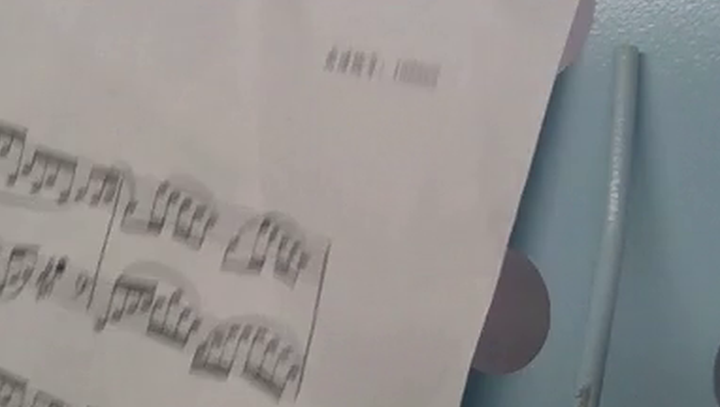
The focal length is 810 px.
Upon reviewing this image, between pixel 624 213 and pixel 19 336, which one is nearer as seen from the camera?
pixel 624 213

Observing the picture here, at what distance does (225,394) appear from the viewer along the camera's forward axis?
136 mm

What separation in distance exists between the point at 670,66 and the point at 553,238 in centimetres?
2.7

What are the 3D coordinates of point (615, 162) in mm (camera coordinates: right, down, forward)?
(34, -5, 112)

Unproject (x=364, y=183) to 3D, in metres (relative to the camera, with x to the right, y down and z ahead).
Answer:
(0.001, -0.003, 0.133)

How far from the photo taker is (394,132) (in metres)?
0.132

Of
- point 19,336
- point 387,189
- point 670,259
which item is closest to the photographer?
point 670,259

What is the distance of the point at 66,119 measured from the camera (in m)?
0.155

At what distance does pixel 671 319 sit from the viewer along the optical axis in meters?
0.107

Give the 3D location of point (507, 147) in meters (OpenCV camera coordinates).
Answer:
(0.022, -0.008, 0.123)

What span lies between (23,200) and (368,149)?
7.1 centimetres

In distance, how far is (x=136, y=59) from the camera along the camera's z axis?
153 mm

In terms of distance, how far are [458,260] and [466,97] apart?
2.5 cm

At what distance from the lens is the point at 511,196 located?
4.82 inches

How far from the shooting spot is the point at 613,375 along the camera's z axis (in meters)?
0.111

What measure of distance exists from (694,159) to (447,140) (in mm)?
36

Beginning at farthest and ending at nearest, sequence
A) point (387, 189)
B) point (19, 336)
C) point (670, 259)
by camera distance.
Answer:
point (19, 336) > point (387, 189) > point (670, 259)

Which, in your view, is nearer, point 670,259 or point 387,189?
point 670,259

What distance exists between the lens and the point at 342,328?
0.132 m

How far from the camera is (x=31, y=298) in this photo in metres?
0.152

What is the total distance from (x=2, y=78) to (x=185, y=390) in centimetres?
7.4
